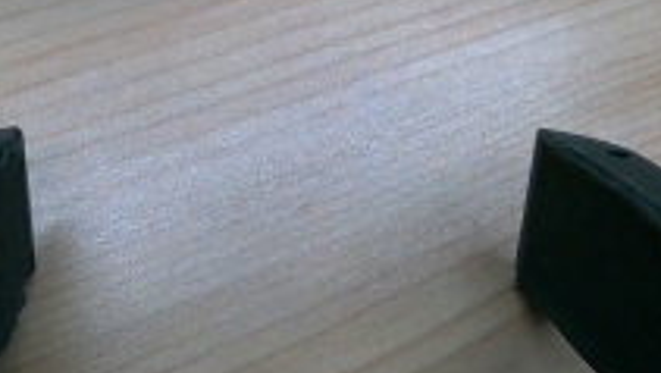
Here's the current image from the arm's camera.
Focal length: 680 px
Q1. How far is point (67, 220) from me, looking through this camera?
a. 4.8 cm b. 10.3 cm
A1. b

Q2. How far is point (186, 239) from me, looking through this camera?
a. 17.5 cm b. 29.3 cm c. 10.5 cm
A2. c

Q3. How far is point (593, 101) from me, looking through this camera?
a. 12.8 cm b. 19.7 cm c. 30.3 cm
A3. a

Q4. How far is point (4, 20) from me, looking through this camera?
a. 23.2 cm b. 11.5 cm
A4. b

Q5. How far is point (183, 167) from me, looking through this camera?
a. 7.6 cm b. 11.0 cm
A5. b

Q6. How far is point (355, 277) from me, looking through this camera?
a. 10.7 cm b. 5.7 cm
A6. a

